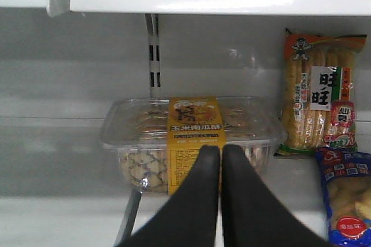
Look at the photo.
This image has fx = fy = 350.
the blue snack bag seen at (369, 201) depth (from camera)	0.42 m
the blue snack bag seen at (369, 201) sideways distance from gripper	right 0.18 m
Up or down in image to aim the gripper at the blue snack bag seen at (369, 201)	down
